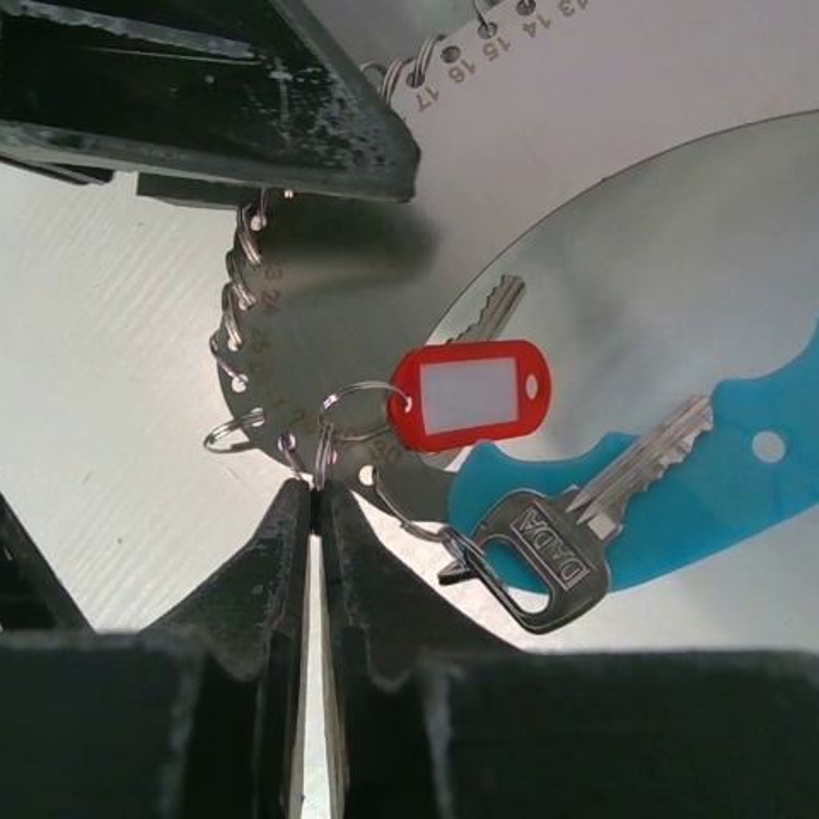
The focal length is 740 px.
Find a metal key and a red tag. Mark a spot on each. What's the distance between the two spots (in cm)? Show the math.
Metal key: at (560, 529), depth ≈ 13.3 cm
Red tag: at (475, 384), depth ≈ 14.3 cm
Difference across the image ≈ 3.0 cm
Depth difference = 14.3 - 13.3 = 1.0 cm
Distance = sqrt(difference across the image^2 + depth difference^2) = sqrt(3.0^2 + 1.0^2) = 3.2 cm
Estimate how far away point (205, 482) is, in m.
0.238
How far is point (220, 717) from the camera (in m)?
0.036
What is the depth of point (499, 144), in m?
0.171
